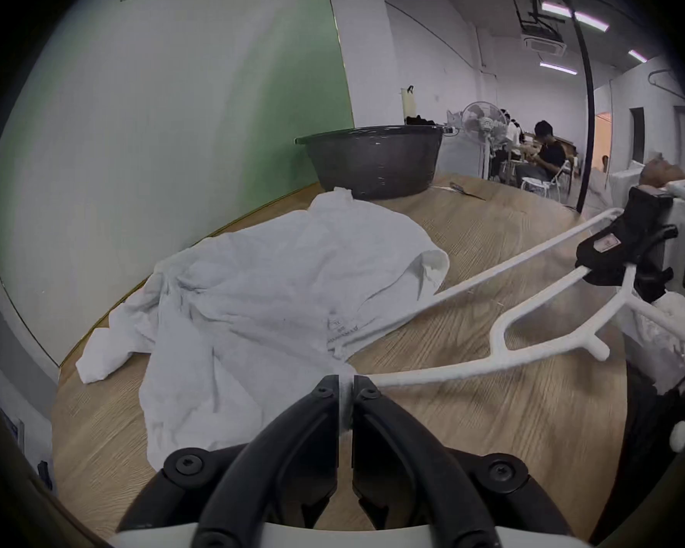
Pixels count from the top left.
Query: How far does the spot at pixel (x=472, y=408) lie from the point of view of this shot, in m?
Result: Around 0.116 meters.
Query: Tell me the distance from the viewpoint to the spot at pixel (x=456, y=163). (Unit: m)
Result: Somewhere near 1.873 meters.
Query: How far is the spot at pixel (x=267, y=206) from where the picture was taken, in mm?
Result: Looks like 545 millimeters.
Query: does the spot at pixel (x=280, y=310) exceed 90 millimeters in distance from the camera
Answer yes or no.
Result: yes
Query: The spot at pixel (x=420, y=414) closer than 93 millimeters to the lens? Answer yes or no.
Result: no
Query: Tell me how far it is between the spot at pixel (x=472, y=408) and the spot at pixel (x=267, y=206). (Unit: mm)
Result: Around 586 millimeters, point to point.
